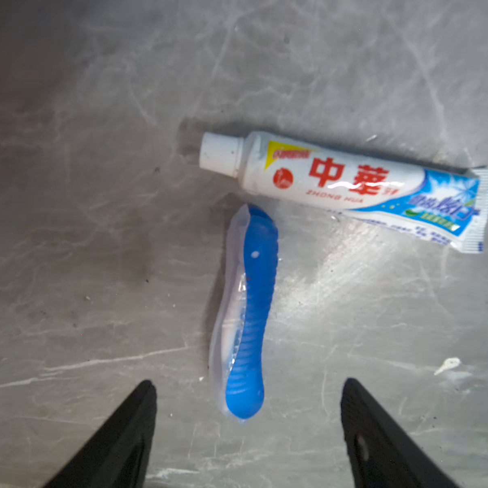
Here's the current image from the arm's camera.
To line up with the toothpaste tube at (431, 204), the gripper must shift right.
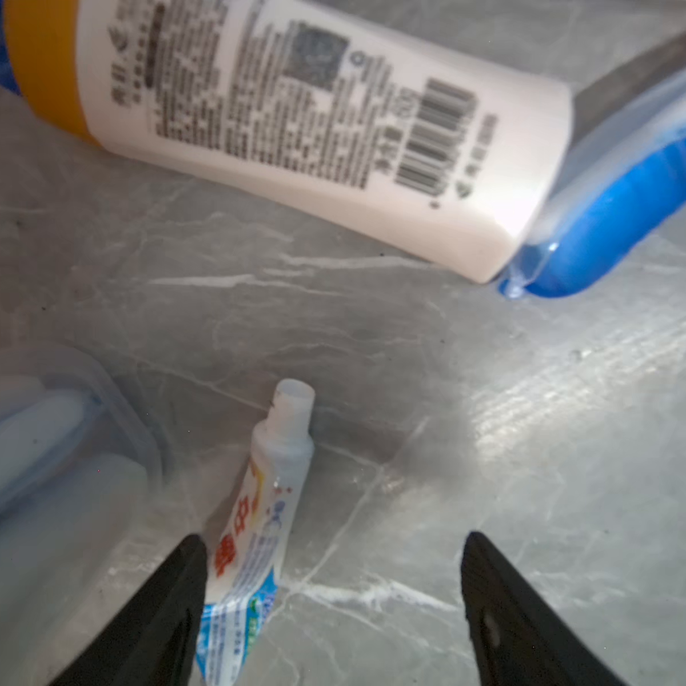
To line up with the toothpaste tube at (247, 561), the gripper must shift left.
